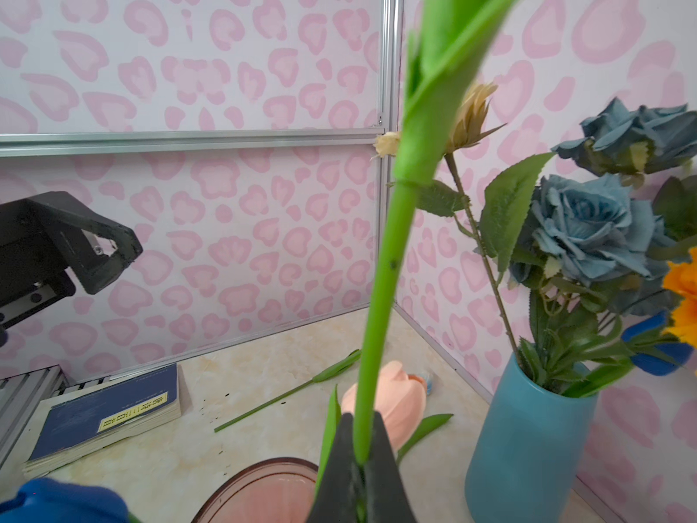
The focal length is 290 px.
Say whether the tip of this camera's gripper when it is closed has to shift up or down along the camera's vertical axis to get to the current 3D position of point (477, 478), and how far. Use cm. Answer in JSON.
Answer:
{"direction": "down", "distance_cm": 18.6}

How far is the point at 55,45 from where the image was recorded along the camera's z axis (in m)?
0.457

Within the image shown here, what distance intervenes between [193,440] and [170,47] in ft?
1.964

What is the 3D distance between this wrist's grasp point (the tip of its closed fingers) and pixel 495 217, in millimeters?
198

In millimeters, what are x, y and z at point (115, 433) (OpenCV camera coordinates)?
(-349, 240, 449)

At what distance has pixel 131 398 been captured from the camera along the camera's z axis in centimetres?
50.8

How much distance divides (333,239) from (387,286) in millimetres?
698

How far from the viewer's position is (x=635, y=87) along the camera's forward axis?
293 millimetres

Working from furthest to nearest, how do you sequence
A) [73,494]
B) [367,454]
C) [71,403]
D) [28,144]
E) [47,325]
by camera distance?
[47,325], [71,403], [28,144], [73,494], [367,454]

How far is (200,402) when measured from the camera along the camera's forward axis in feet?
1.692

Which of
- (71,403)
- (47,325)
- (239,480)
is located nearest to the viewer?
(239,480)

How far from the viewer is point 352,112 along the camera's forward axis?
654 mm

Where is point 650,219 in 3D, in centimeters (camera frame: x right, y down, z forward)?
(21.3, -2.8, 19.8)

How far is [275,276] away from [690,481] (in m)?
0.711

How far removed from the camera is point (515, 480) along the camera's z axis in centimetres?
28.4

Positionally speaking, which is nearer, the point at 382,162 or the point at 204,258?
the point at 204,258

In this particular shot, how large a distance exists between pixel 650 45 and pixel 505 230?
0.262 m

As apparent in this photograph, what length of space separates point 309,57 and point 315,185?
9.28 inches

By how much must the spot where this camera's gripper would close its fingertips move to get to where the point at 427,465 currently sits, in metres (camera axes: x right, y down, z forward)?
(0.109, 0.219, 0.314)

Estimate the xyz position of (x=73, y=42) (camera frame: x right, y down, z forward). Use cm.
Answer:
(-41.8, -31.4, 46.3)

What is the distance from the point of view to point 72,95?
482mm

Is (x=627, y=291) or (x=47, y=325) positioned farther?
(x=47, y=325)

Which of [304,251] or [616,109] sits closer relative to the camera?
[616,109]

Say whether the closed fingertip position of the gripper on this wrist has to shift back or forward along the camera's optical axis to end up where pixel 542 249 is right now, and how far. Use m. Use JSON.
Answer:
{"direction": "forward", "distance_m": 0.114}

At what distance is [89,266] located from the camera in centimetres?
20.8

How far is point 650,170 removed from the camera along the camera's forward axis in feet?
0.723

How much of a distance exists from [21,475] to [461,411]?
0.647 metres
